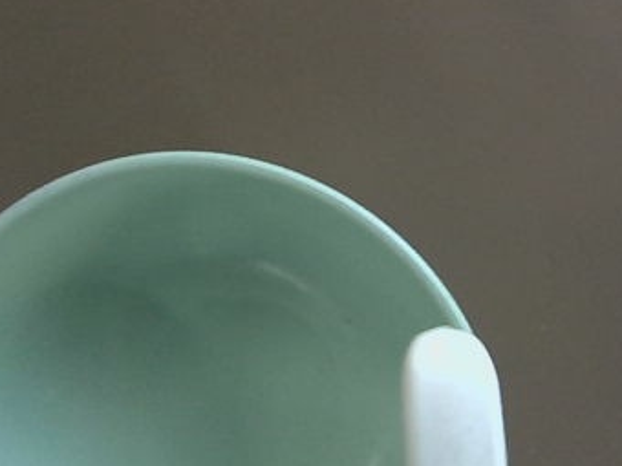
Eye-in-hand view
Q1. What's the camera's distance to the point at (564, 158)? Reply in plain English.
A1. Looks like 22.5 centimeters.

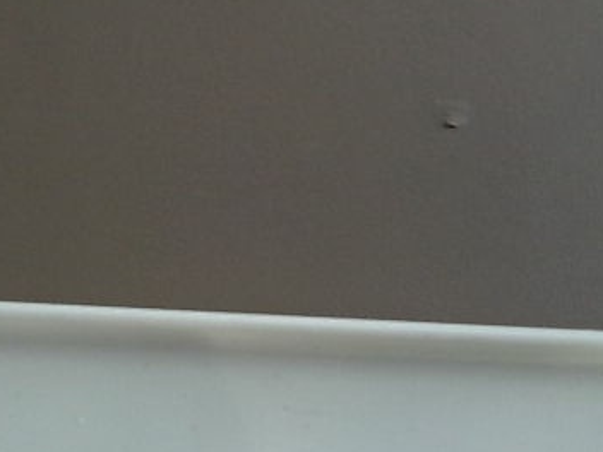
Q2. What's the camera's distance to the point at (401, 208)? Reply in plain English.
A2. Looks like 19.1 centimeters.

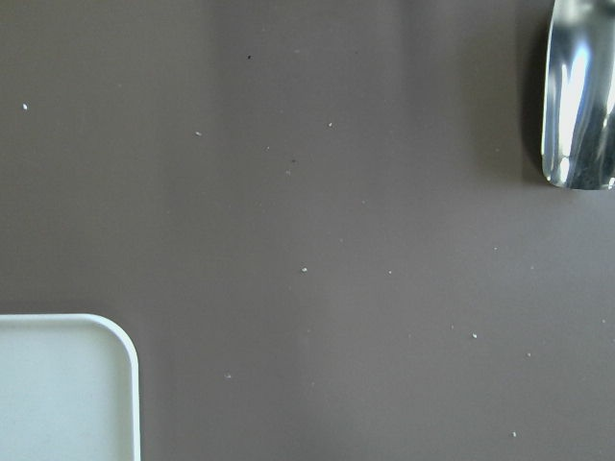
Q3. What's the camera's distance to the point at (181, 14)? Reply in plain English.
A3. Looks like 28.8 centimeters.

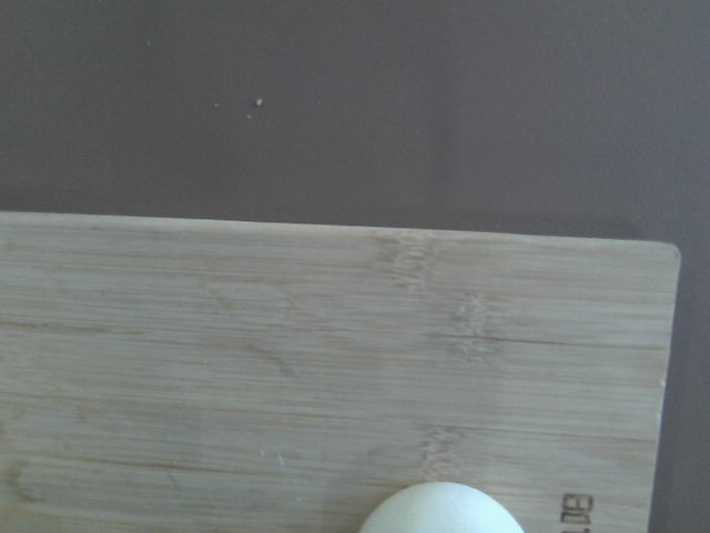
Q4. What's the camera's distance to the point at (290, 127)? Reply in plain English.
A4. Looks like 18.3 centimeters.

